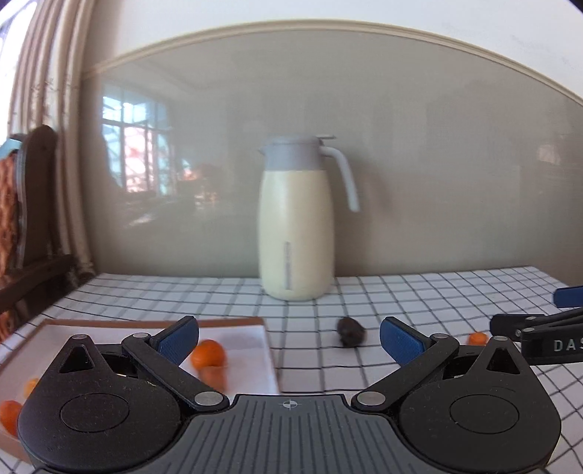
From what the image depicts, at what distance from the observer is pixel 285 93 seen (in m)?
0.527

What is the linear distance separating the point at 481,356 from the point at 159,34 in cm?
81.5

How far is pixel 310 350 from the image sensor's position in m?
0.330

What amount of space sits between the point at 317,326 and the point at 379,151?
37.8 cm

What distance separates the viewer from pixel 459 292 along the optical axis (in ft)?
1.502

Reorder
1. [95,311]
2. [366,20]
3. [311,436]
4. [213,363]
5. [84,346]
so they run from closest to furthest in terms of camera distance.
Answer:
[311,436] → [84,346] → [213,363] → [95,311] → [366,20]

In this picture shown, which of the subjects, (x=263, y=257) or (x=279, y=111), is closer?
(x=263, y=257)

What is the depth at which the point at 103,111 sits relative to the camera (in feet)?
1.768

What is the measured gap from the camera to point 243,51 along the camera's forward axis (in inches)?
19.95

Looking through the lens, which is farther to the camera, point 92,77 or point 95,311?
point 92,77

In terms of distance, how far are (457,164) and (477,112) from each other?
0.155 metres

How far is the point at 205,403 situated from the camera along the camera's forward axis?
0.185 feet

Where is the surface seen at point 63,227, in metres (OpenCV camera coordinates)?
(-0.589, -0.034, 0.541)

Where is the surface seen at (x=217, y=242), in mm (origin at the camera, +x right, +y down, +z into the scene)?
(-163, 11, 597)

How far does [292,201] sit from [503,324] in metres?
0.341

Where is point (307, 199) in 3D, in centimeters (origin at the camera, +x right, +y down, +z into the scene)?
(2.5, -5.9, 43.4)

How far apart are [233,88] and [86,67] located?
485 mm

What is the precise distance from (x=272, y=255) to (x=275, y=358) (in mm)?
183

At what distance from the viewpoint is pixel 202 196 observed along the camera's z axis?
1.899ft

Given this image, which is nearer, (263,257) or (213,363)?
(213,363)

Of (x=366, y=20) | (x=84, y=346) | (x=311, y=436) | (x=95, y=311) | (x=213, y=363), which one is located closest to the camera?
(x=311, y=436)

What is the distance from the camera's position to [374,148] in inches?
21.37

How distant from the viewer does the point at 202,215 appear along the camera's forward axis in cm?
58.7
